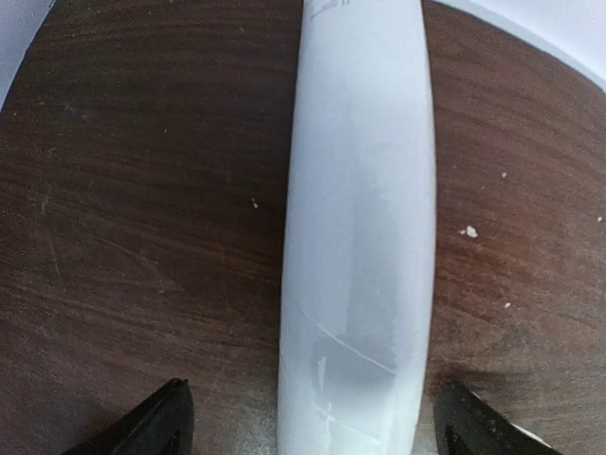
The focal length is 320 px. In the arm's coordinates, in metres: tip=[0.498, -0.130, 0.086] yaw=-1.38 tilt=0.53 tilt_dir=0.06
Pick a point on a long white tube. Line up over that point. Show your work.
Long white tube: pixel (358, 279)
Where the gripper would land: (311, 384)
Gap right in the picture ≈ 0.016 m
Gap up in the picture ≈ 0.040 m
Picture right, in the arm's axes = (cos(yaw), sin(yaw)) = (cos(-1.38), sin(-1.38)) = (0.190, -0.982)
Picture up, in the arm's axes = (-sin(yaw), cos(yaw)) = (0.982, 0.190)
Move = gap right × picture right + gap up × picture up = 0.016 × (0.190, -0.982) + 0.040 × (0.982, 0.190) = (0.042, -0.008) m
Target = tip + move = (0.498, -0.130) + (0.042, -0.008) = (0.540, -0.138) m
Length of the move = √(0.042² + (-0.008)²) = 0.043 m
Lined up already (within 0.02 m)? 0.043 ≥ 0.02, so no
